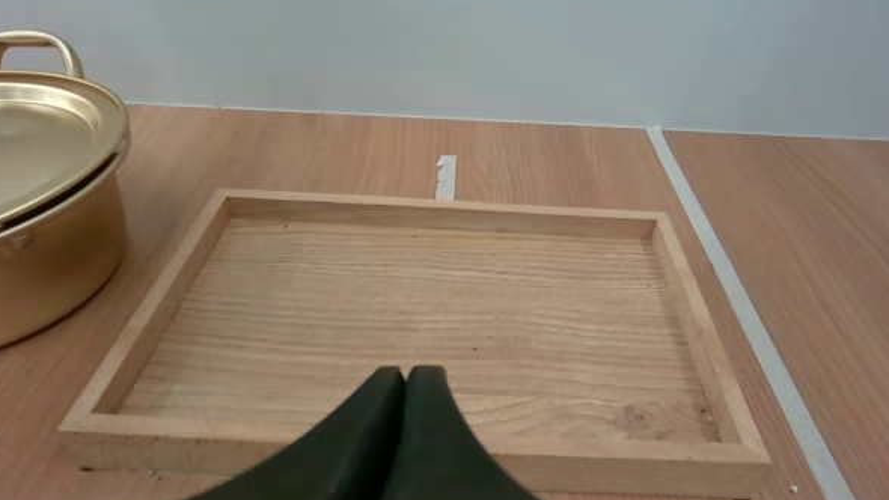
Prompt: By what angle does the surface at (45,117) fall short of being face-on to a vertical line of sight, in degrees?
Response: 5

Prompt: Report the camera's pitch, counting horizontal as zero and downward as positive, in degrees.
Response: 39

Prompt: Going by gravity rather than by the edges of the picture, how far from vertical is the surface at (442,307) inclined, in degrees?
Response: 89

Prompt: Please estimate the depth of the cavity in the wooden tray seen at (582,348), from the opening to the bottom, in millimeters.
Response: 16

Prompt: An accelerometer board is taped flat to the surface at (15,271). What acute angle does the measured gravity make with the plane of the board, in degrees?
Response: 13

